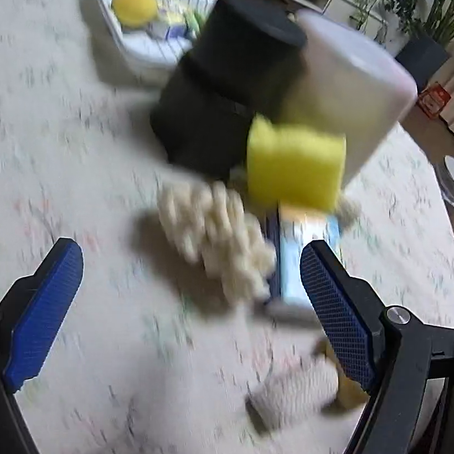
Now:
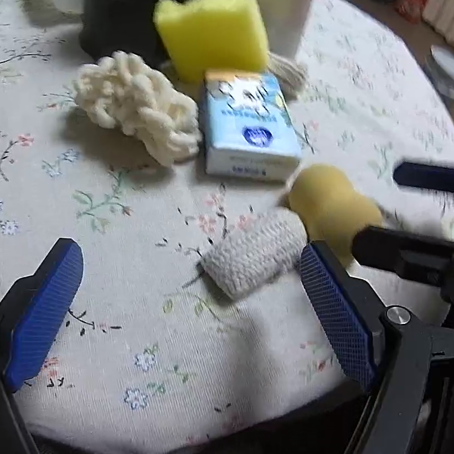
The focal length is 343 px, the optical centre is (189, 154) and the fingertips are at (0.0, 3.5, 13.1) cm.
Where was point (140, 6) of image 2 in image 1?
[233, 114]
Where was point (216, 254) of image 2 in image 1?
[261, 389]
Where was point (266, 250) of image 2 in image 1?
[302, 392]
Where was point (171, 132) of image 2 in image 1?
[255, 284]
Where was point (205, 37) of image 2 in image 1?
[290, 171]
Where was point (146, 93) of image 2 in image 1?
[243, 246]
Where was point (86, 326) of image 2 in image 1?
[144, 445]
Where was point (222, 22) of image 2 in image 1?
[312, 163]
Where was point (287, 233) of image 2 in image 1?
[322, 378]
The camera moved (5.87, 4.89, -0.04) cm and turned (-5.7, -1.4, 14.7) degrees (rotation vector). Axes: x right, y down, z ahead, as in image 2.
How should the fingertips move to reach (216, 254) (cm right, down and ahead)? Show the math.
Same point in image 1: (261, 389)
Lens distortion: too large to triangulate
Depth ≈ 14.5 cm
Right of the camera ≈ 1.2 cm
Down from the camera ≈ 4.4 cm
Offset = (right, down, depth) - fingertips = (1.2, 4.4, 14.5) - (0.0, 3.5, 13.1) = (1.2, 0.9, 1.4) cm
Between the fingers? maybe
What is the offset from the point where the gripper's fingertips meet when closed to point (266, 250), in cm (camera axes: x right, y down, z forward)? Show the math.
Same point in image 1: (302, 392)
Lens distortion: too large to triangulate
Depth ≈ 14.3 cm
Right of the camera ≈ 3.3 cm
Down from the camera ≈ 4.2 cm
Offset = (right, down, depth) - fingertips = (3.3, 4.2, 14.3) - (0.0, 3.5, 13.1) = (3.3, 0.7, 1.2) cm
Between the fingers? maybe
